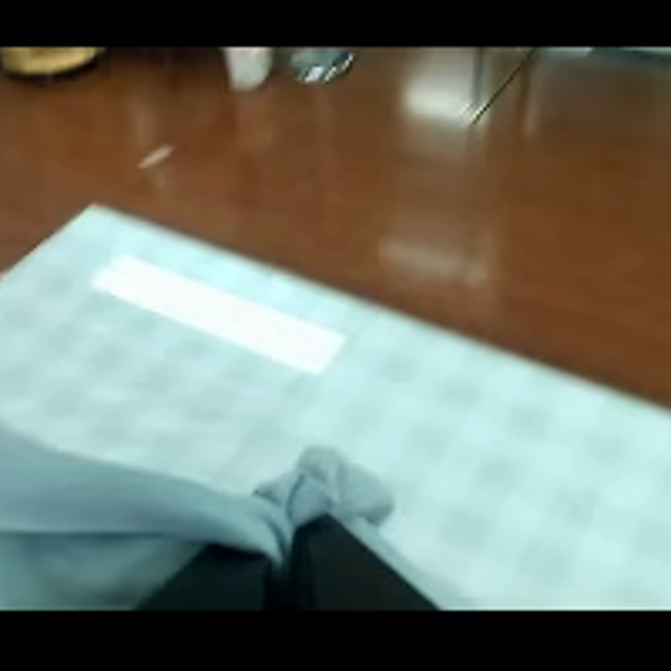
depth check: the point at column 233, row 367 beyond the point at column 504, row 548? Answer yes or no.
yes
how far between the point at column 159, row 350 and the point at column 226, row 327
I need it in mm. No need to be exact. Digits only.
87
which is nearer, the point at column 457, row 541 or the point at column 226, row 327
point at column 457, row 541
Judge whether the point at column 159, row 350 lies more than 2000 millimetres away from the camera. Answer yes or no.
no
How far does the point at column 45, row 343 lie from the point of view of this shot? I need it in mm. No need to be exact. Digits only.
936
